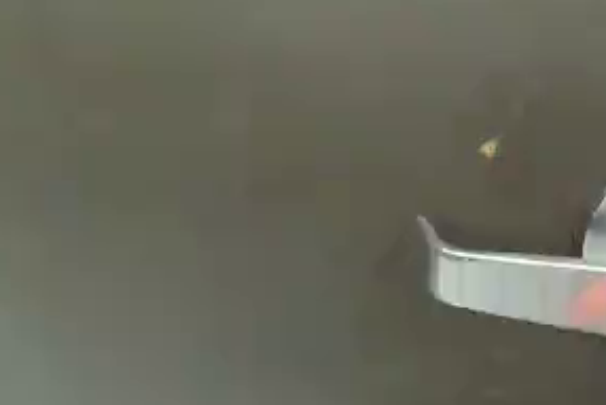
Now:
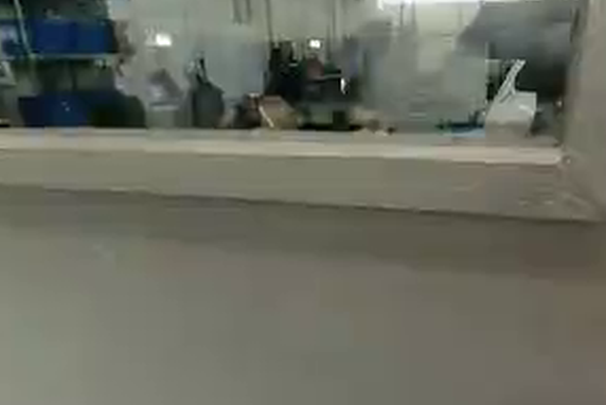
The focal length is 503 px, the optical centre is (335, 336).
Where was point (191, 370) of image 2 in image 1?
[169, 154]
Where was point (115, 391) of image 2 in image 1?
[95, 191]
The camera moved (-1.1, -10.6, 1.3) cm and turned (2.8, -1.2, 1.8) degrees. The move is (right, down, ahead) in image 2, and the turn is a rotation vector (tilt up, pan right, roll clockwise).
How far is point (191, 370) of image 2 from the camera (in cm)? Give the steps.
Match in image 1: (169, 154)
Lens distortion: small
Corrected for the turn = (169, 154) rotated by (-2.8, 1.2, -1.8) degrees = (178, 187)
Shift in y = 187 - 370 = -183 px
Pixels from centre = 187 - 336 = -149 px
Depth = (focal length * move down - pixels from centre * move ahead) / shift = (503 * (-10.6) - (-149) * 1.3) / (-183) = (-5331.8 - (-193.7)) / (-183) = -5138.1 / (-183) = 28.1 cm
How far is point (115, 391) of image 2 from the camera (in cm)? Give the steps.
Match in image 1: (95, 191)
Lens distortion: small
Corrected for the turn = (95, 191) rotated by (-2.8, 1.2, -1.8) degrees = (107, 226)
Shift in y = 226 - 391 = -165 px
Pixels from centre = 226 - 336 = -110 px
Depth = (focal length * move down - pixels from centre * move ahead) / shift = (503 * (-10.6) - (-110) * 1.3) / (-165) = (-5331.8 - (-143)) / (-165) = -5188.8 / (-165) = 31.4 cm
